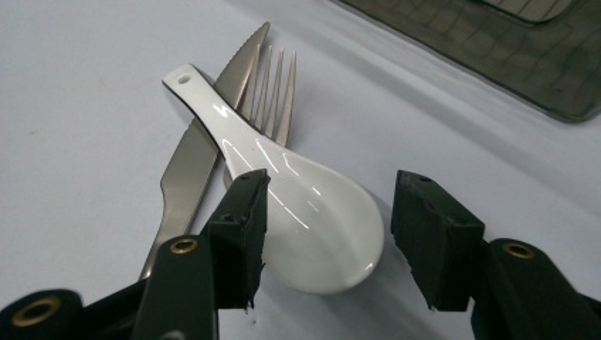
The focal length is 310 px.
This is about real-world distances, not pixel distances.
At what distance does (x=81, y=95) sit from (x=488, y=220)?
19.9 centimetres

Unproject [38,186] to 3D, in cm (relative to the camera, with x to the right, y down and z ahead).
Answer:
(-11.9, 0.7, 13.9)

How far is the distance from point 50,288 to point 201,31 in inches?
5.50

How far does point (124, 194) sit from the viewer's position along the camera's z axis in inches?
5.23

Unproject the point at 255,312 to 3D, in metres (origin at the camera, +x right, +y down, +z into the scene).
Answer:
(-0.016, 0.050, 0.109)

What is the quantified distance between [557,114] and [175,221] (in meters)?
0.163

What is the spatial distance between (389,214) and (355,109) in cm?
5.8

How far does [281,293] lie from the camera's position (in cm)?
10.8

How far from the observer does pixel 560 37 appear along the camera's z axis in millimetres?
133

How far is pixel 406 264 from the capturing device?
110 mm

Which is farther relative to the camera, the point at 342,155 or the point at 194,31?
the point at 194,31

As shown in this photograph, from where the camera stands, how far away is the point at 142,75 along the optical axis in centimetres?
16.0

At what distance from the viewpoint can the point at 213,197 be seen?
0.129 m

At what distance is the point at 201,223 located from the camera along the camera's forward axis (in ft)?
0.408

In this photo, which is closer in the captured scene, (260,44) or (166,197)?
(166,197)

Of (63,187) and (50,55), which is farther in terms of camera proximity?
(50,55)

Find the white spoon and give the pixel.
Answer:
(312, 213)

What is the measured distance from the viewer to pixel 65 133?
0.150 meters
